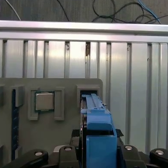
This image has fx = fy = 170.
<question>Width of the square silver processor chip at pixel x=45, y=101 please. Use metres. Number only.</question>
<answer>0.032</answer>
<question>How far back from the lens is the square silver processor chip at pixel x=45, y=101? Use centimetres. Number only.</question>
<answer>30.8</answer>
